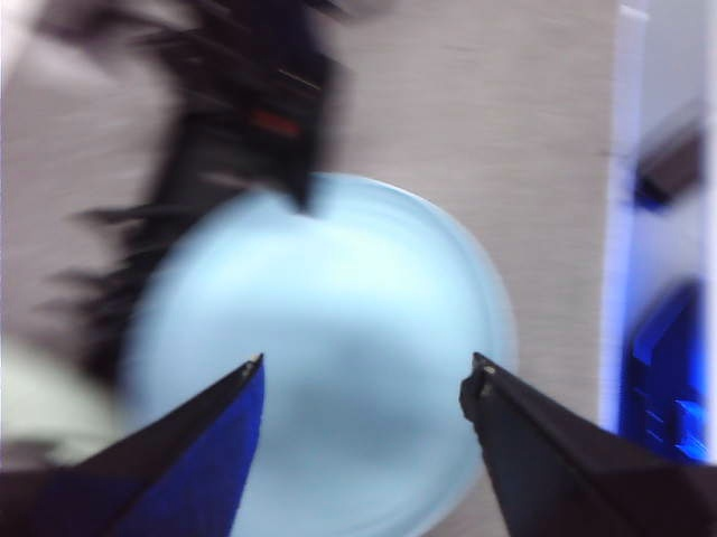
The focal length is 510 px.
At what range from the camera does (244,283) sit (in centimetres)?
33.8

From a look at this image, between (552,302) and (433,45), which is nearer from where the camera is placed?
(552,302)

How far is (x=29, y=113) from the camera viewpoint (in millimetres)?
636

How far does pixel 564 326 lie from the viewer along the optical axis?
1.038ft

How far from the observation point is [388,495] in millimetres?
271

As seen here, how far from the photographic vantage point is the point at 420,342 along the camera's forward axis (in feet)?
1.036

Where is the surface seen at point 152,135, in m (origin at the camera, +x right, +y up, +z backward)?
(-0.223, 0.139, -0.533)

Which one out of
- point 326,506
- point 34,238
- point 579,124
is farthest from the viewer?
point 34,238

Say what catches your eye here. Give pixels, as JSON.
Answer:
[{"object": "blue plate", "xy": [335, 337]}]

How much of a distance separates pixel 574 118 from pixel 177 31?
0.337 meters

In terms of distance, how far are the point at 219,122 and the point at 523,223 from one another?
29.8 cm

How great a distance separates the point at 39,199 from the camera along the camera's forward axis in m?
0.569

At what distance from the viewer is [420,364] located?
0.308m

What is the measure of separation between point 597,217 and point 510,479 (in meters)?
0.268

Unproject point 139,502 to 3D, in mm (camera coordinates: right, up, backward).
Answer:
(-32, -33, -72)

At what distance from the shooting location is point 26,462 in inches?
15.49

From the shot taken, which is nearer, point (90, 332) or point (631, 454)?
point (631, 454)

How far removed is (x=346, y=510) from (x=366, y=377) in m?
0.071
